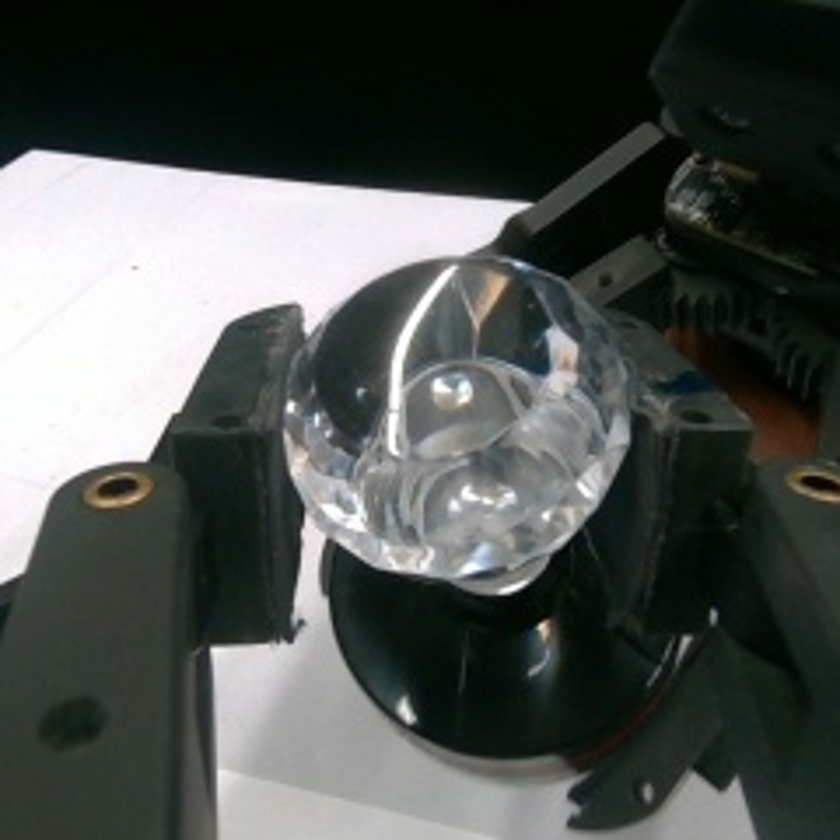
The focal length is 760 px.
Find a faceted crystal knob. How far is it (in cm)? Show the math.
Pixel: (456, 411)
Edges: (336, 542), (578, 299)
Apparent span = sqrt((578 - 336)^2 + (542 - 299)^2) = 343 px
True span ≈ 4.1 cm
Depth = focal length * true span / apparent span = 760 * 4.1 / 343 = 9.1 cm
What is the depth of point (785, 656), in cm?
7.2
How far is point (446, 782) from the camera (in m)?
0.195
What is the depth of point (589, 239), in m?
0.159
